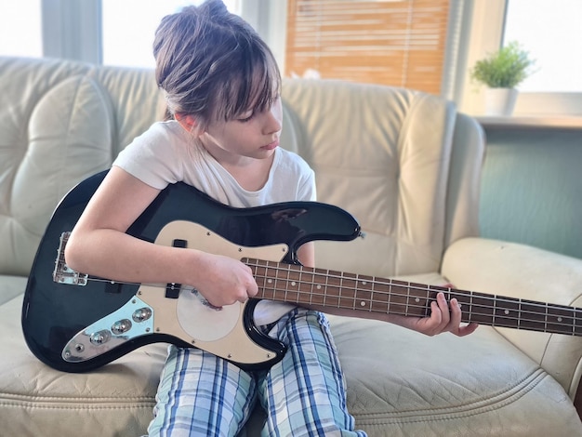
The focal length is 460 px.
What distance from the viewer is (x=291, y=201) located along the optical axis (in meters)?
0.85

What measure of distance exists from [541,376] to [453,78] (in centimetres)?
119

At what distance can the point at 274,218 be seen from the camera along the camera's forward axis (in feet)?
2.67

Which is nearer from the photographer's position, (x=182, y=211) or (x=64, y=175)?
(x=182, y=211)

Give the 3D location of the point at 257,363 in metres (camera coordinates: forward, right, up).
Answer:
(0.78, -0.06, -0.24)

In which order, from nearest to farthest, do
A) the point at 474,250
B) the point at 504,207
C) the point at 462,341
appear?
1. the point at 462,341
2. the point at 474,250
3. the point at 504,207

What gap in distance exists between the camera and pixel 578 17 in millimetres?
1654

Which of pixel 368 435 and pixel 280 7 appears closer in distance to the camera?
pixel 368 435

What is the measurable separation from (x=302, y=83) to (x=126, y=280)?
0.91 meters

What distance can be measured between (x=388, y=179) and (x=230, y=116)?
73 cm

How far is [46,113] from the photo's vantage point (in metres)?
1.30

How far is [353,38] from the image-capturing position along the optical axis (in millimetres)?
1711

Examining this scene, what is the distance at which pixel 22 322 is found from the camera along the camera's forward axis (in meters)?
0.80

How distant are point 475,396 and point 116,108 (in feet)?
3.92

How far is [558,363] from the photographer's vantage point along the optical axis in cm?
88

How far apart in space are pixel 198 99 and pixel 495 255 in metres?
0.83

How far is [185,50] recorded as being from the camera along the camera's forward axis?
0.76 meters

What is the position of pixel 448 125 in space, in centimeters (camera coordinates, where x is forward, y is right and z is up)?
(136, 46, 27)

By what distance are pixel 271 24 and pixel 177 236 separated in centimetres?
123

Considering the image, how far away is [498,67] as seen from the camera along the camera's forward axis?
61.2 inches

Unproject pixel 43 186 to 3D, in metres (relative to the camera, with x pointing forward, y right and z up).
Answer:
(1.27, -0.68, 0.09)

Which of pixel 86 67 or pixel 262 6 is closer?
pixel 86 67

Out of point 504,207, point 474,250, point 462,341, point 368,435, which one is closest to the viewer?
point 368,435
